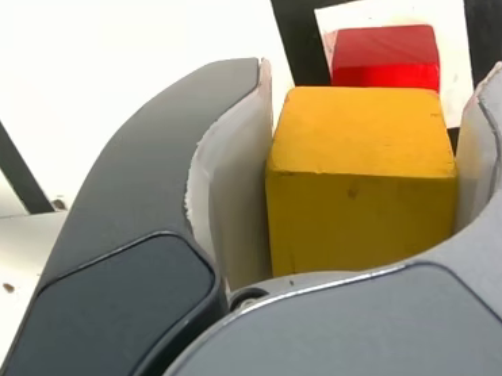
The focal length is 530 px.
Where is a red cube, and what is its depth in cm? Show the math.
Position in the image: (395, 56)
Opposite edges: (333, 58), (437, 58)
Apparent size = 437 - 333 = 104 px
Real size ~ 3.9 cm
Distance = focal length * real size / apparent size = 530 * 3.9 / 104 = 19.9 cm
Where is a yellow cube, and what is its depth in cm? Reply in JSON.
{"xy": [361, 195], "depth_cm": 10.5}
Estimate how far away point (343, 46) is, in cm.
21.7
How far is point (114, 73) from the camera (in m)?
0.27
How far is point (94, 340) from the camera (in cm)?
6.2
